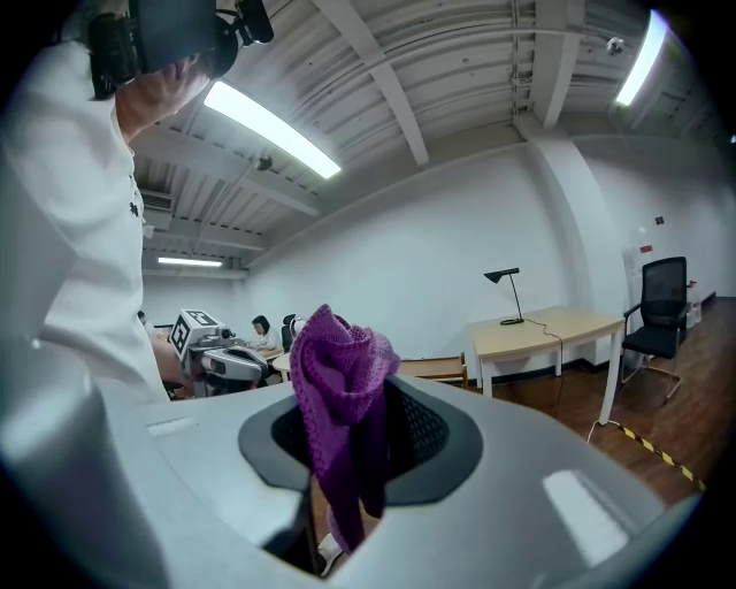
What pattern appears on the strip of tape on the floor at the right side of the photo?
The tape has alternating black and yellow stripes.

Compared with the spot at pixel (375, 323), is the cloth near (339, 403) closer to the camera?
yep

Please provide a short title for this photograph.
Purple Fabric in a Robotic Gripper's View

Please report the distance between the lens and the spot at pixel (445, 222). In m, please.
1.66 meters

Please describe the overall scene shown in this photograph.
The photograph is a wide-angle view of an indoor workspace with white walls, exposed ceiling beams and bright tube lighting. A piece of purple fabric is in the foreground, and a person in a white top wearing a dark headset stands on the left. A desk with a black lamp and a black office chair are on the right, while other people are visible in the background.

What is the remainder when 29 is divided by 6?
The remainder is 5.

